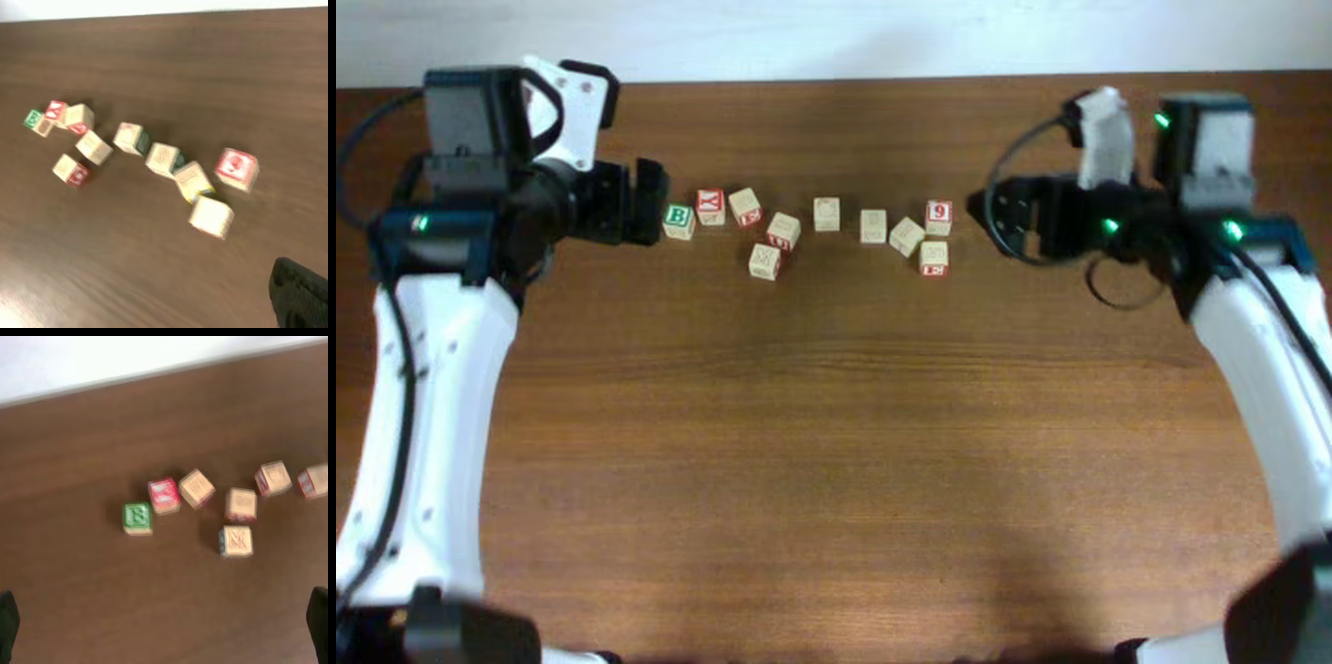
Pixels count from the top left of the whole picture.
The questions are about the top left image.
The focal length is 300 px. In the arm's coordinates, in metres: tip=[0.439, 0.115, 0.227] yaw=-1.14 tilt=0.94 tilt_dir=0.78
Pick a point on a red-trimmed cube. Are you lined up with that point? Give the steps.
Red-trimmed cube: at (236, 168)
Where the gripper would land if lowered straight down: (229, 289)
Error right in the picture ≈ 0.024 m
Error up in the picture ≈ 0.110 m
Picture right, in the arm's axes = (cos(yaw), sin(yaw)) = (cos(-1.14), sin(-1.14)) = (0.418, -0.909)
Picture up, in the arm's axes = (-sin(yaw), cos(yaw)) = (0.909, 0.418)
Move = error right × picture right + error up × picture up = 0.024 × (0.418, -0.909) + 0.110 × (0.909, 0.418) = (0.110, 0.024) m
Target = tip + move = (0.439, 0.115) + (0.110, 0.024) = (0.549, 0.139) m
Distance to move = √(0.110² + 0.024²) = 0.113 m
Lined up (within 0.02 m)? 0.113 ≥ 0.02, so no
